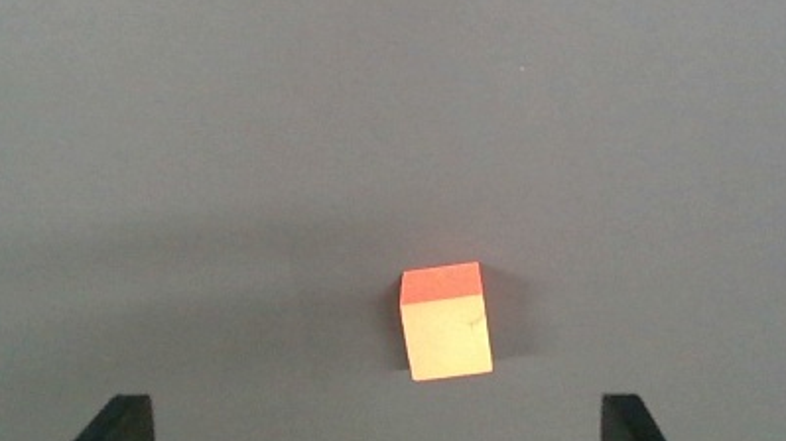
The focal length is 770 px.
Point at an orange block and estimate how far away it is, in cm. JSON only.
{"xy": [446, 321], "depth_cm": 55.2}
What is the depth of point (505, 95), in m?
0.567
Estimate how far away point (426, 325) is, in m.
0.553
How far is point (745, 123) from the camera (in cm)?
56.7
